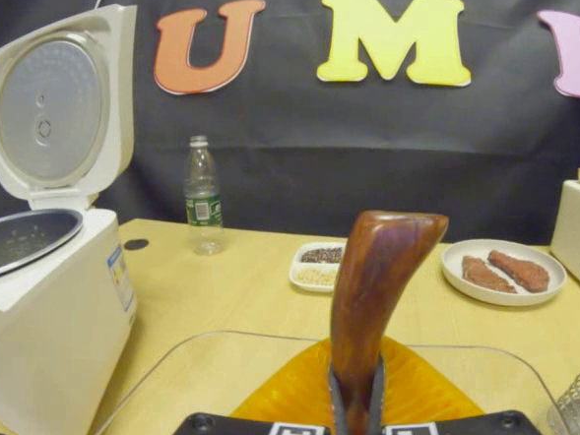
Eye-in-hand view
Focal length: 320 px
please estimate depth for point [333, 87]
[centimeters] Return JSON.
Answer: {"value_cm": 65.5}
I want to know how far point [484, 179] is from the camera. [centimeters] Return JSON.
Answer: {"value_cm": 60.6}
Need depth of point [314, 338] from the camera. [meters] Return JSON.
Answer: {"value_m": 0.318}
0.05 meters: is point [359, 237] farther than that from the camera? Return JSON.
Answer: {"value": true}
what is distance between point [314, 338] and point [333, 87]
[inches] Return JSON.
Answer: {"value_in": 23.3}
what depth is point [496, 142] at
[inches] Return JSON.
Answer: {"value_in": 22.7}
